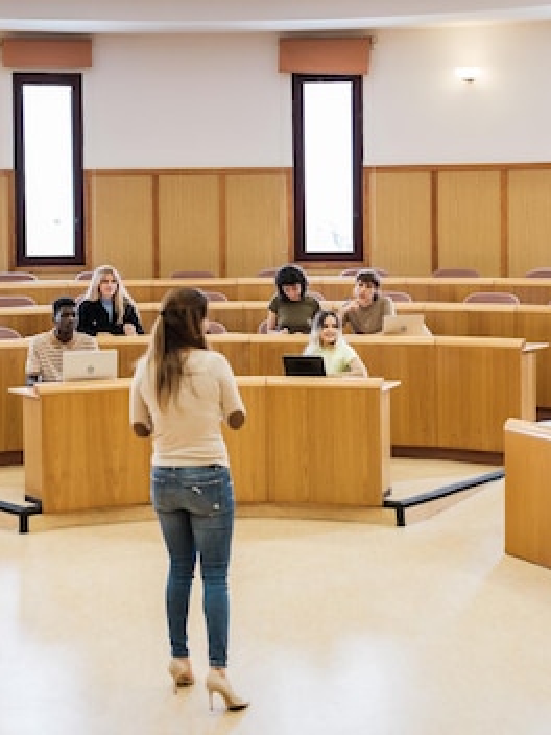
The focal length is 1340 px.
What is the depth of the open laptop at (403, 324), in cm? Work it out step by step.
Edges: (381, 330), (430, 330)
Physical span ≈ 35.5 cm
Apparent span = 430 − 381 = 49 px
Distance = focal length × physical span / apparent span = 1340 × 35.5 / 49 = 970.8 cm
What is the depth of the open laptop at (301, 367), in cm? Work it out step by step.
Edges: (282, 366), (325, 366)
Physical span ≈ 25.3 cm
Apparent span = 325 − 282 = 43 px
Distance = focal length × physical span / apparent span = 1340 × 25.3 / 43 = 788.4 cm
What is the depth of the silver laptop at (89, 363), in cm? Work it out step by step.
Edges: (62, 366), (118, 363)
Physical span ≈ 32.8 cm
Apparent span = √((118 − 62)² + (366 − 363)²) = 56 px
Distance = focal length × physical span / apparent span = 1340 × 32.8 / 56 = 784.9 cm
